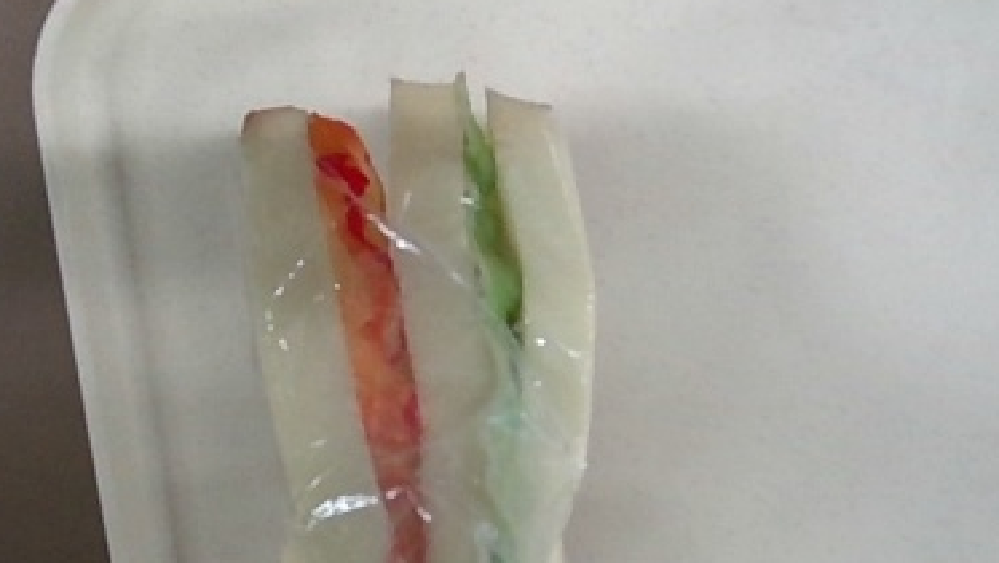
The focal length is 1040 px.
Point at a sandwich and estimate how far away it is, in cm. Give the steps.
Position in the image: (429, 365)
Endpoints: (292, 523), (575, 484)
Size in pixels = sqrt((575 - 292)^2 + (523 - 484)^2) = 286 px
Physical size: about 3.8 cm
Distance from the camera = focal length * physical size / size in pixels = 1040 * 3.8 / 286 = 13.8 cm
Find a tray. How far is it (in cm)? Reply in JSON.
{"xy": [952, 317], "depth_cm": 21.8}
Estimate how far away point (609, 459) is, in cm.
23.0
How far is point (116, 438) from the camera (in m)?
0.23
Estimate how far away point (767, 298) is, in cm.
21.9
